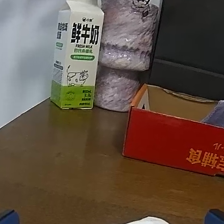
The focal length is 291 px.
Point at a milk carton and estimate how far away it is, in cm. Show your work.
Location: (77, 52)
Endpoints: (54, 49), (99, 54)
Span in pixels = √((99 - 54)² + (54 - 49)²) = 45 px
True span ≈ 9.2 cm
Depth = focal length · true span / span in pixels = 291 · 9.2 / 45 = 59.5 cm
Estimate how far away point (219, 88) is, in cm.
57.2
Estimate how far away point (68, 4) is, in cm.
51.5
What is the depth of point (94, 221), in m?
0.256
